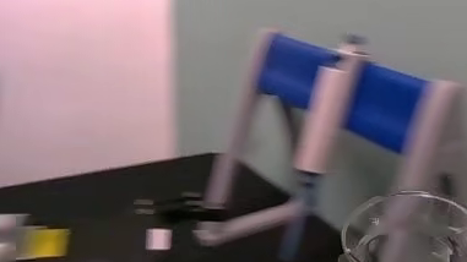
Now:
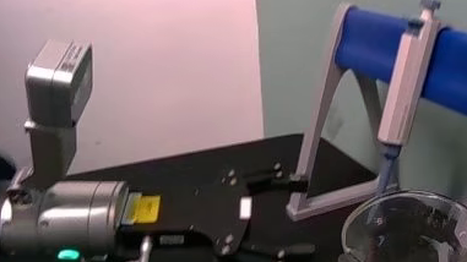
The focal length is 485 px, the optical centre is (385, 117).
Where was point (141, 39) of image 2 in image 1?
[38, 47]
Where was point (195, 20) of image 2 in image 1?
[103, 30]
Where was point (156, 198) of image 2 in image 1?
[64, 232]
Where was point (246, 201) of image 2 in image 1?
[157, 231]
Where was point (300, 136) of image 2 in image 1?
[215, 157]
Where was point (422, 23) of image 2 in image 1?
[348, 57]
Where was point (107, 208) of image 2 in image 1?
[3, 241]
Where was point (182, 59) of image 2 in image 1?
[85, 71]
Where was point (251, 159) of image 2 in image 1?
[162, 181]
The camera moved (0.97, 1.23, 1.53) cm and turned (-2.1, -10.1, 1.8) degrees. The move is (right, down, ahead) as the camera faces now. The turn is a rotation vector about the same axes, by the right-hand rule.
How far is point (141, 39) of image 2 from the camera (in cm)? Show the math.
Match in image 1: (38, 47)
Lens distortion: small
Without the rotation = (38, 47) rotated by (2.1, 10.1, -1.8) degrees = (150, 45)
Disparity in x = 150 − 141 = 9 px, too small to triangulate
Depth ≈ 99.4 cm
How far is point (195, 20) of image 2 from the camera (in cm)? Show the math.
Match in image 1: (103, 30)
Lens distortion: small
Without the rotation = (103, 30) rotated by (2.1, 10.1, -1.8) degrees = (204, 26)
Disparity in x = 204 − 195 = 9 px, too small to triangulate
Depth ≈ 103.4 cm
